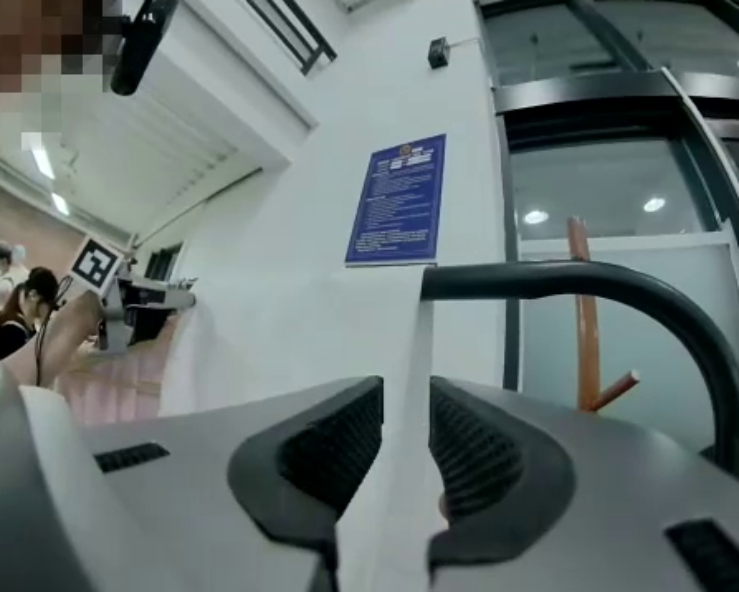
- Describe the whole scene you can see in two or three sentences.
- Two dark, ridged gripper jaws reach in from the bottom of the view, facing a white wall with a blue sign covered in pale text. On the right are dark-framed glass panels, a curved black bar and an orange-brown rod, while on the left a person with dark hair is near a device with a black-and-white square marker. Bright lights show on the ceiling at the left and as round spots in the glass.
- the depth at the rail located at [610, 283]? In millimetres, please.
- 105 mm.
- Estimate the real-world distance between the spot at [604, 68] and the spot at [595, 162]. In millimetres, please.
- 914 mm.
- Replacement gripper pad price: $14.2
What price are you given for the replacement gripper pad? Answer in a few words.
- $14.2
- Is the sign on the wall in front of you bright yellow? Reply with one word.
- No
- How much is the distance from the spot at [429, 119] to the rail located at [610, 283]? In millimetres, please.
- 910 mm.
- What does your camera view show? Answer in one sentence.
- It shows an indoor space with a blue sign on a white wall, dark-framed glass to the right, a person to the left, and a pair of dark gripper jaws in the foreground.
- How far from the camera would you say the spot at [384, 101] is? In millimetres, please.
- 948 mm.
